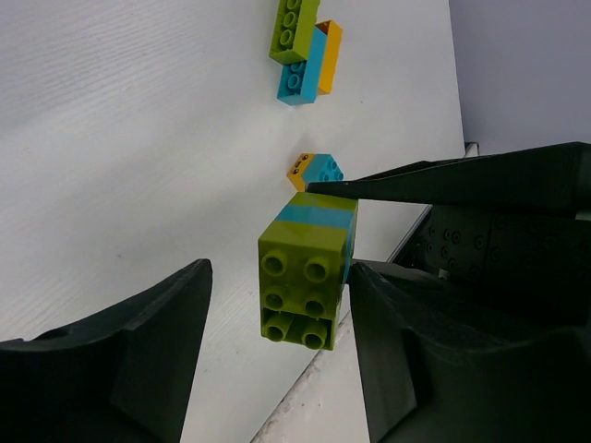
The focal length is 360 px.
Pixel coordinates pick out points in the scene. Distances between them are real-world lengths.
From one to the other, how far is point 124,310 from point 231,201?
0.232 meters

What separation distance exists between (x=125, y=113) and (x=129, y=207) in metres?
0.065

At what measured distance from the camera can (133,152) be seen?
0.829 feet

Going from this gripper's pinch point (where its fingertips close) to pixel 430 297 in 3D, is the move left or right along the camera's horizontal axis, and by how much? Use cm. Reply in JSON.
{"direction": "right", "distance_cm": 6.5}

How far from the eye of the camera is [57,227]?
22.7 cm

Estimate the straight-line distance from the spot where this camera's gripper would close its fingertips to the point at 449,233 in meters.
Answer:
0.104

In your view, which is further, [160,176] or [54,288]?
[160,176]

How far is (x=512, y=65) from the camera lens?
59.0cm

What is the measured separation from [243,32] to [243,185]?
0.128 m

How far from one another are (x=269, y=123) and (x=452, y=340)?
0.295 m

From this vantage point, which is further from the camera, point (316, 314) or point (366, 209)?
point (366, 209)

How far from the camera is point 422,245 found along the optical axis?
57.0 centimetres

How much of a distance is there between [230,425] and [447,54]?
60.0 centimetres

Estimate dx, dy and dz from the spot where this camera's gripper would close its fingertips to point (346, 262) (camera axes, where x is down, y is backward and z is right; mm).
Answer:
(-2, -2, 28)

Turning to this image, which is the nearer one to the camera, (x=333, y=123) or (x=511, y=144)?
(x=333, y=123)

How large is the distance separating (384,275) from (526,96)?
24.05 inches

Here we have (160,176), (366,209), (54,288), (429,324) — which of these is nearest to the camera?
(429,324)

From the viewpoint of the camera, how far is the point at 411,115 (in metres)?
0.517

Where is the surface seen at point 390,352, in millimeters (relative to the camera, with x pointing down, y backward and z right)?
(30, -87, 24)

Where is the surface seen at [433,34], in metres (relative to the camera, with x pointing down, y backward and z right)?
(-0.283, -0.526, 0.208)

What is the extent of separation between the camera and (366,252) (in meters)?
0.492

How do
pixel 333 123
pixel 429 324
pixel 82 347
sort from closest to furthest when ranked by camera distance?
pixel 82 347, pixel 429 324, pixel 333 123

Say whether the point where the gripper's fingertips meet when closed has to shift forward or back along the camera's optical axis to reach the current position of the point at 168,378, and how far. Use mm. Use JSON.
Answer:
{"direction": "back", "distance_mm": 50}

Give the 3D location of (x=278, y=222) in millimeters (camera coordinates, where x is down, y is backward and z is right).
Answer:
(-2, -148, -6)

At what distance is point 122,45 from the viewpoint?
0.775ft

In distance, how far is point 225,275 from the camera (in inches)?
12.92

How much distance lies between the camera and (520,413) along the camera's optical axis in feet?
0.142
